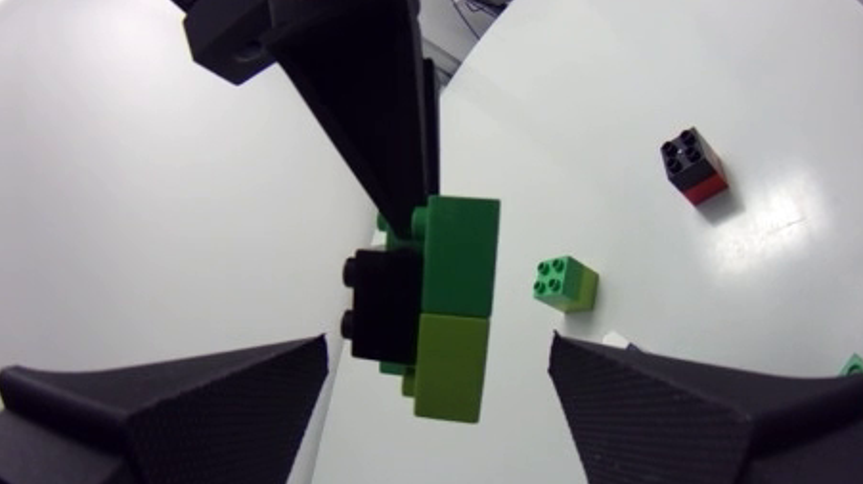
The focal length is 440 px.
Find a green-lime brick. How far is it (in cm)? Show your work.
Location: (452, 335)
Endpoints: (418, 365), (484, 371)
Size in pixels = √((484 − 418)² + (371 − 365)²) = 66 px
Real size ≈ 1.8 cm
Distance = focal length × real size / size in pixels = 440 × 1.8 / 66 = 12.0 cm
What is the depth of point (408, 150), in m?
0.137
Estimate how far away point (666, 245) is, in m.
0.281
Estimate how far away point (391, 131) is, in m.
0.136
